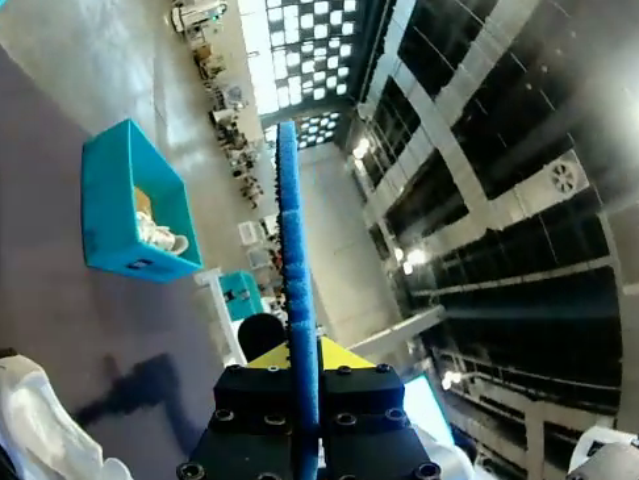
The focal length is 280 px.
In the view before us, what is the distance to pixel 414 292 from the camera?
8.49 meters

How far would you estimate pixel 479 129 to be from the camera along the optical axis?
194.64 inches

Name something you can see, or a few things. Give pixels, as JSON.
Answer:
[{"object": "insole", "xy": [293, 238]}, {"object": "shoe", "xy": [45, 437]}]

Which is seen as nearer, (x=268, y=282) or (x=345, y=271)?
(x=268, y=282)

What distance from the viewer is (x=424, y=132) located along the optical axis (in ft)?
20.56

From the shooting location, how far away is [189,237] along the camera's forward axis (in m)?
0.77

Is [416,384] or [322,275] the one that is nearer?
[416,384]

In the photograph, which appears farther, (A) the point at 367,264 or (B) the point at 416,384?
(A) the point at 367,264

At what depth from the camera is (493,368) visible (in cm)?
578.9

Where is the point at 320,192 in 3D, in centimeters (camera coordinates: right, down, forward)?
(2.4, -148.3, 864.9)

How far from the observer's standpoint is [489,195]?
522.7 centimetres

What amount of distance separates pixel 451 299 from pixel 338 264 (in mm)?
3500

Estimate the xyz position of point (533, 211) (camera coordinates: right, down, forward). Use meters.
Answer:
(4.016, -0.508, 4.068)

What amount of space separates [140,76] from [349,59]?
22.682 feet

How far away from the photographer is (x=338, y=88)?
844.1 cm

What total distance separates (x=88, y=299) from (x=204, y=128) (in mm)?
6917

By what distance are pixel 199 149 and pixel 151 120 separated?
2221mm

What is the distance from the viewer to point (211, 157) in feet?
20.02
